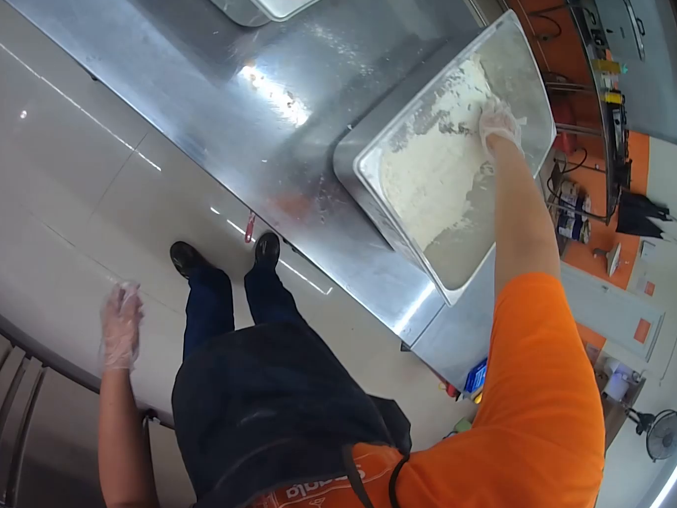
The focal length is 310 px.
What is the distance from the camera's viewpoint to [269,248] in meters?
1.287

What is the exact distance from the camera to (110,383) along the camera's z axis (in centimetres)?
34.3

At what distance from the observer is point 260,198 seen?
0.431 meters

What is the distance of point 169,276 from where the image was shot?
3.846 ft

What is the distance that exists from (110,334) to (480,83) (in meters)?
0.907

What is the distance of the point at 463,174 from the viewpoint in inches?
23.91

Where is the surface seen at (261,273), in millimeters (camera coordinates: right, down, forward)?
(-329, 82, 1272)

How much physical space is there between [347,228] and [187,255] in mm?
877

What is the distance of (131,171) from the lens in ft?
3.069

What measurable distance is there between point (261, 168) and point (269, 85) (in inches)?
4.97

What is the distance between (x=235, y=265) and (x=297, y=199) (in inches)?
34.51

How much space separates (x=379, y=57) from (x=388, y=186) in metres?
0.236

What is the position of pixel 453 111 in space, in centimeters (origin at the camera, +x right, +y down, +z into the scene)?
(25.0, -30.1, 56.3)

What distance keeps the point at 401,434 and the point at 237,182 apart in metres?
0.521

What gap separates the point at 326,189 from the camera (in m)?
0.478

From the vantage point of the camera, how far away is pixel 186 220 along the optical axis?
1183 mm

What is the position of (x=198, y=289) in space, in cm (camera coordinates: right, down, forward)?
(-53.2, 13.2, 106.4)

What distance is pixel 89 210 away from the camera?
0.856m
